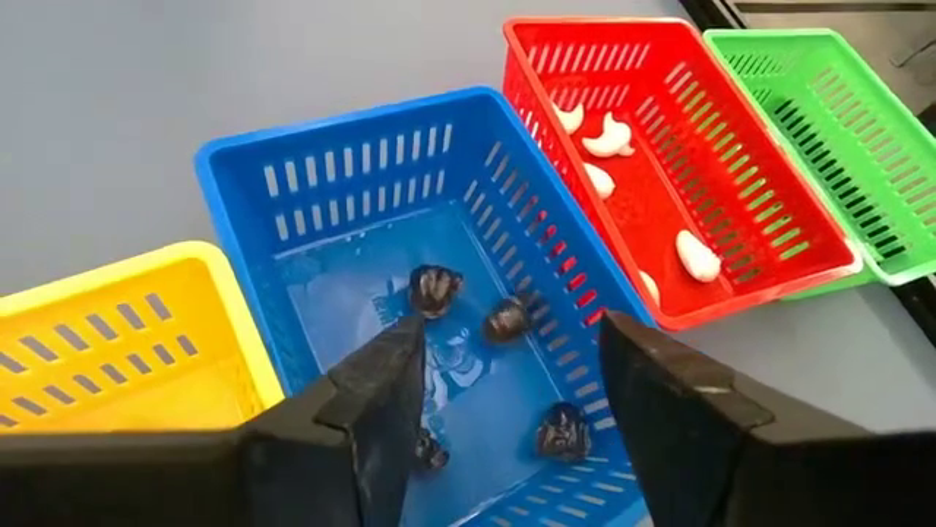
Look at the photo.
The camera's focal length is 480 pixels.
Q: If the tiny dark trinket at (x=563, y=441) stays put, must the gripper move to the right to align with it? Reply YES or NO.
A: YES
Q: Toward the red basket at (x=710, y=182): does the yellow basket at (x=135, y=353) go closer to the camera or farther from the camera?
A: farther
Q: Is the blue basket at (x=356, y=196) left or right of the fingertips from this viewpoint?
A: left
Q: Is the tool center point of the end effector to the right of the red basket at (x=710, y=182)? Reply YES or NO.
A: NO
